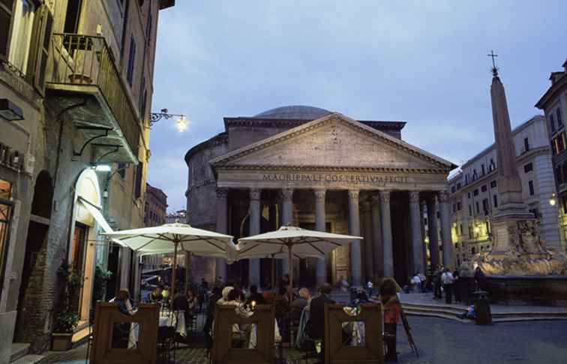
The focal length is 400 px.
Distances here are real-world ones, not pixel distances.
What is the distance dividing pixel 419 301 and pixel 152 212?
4811 centimetres

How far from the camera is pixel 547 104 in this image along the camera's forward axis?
32031 mm

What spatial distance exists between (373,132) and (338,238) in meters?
21.0

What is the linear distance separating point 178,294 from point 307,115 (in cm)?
3682

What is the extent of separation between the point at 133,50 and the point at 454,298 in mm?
15044

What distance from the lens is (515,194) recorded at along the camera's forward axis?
13.4 metres

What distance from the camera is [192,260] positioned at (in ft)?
134

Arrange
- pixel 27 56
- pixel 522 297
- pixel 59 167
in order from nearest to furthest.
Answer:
pixel 27 56, pixel 59 167, pixel 522 297

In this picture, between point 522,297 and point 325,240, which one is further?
point 522,297

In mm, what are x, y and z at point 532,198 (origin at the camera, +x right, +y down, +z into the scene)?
(23072, 1531, 37156)

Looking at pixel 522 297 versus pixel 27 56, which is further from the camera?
pixel 522 297

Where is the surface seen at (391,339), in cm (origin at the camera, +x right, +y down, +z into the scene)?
(189, 277, 703)

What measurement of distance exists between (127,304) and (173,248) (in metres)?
4.09

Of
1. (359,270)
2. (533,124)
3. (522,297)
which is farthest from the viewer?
(533,124)

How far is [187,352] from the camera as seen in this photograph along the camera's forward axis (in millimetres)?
7816

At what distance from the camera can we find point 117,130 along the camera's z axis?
28.3ft

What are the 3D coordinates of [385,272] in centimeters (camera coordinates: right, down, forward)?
(686, 608, 2683)

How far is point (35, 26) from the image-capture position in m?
6.36

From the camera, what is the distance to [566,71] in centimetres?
2948

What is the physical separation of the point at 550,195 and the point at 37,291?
39.4 m

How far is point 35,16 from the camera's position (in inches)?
251

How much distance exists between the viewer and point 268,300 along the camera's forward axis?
8.73 m
